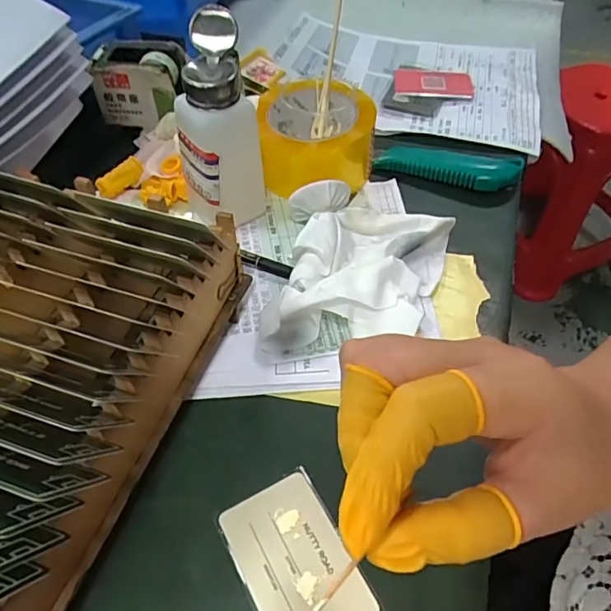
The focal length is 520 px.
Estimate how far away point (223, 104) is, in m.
0.36
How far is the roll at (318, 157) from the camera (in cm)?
46.6
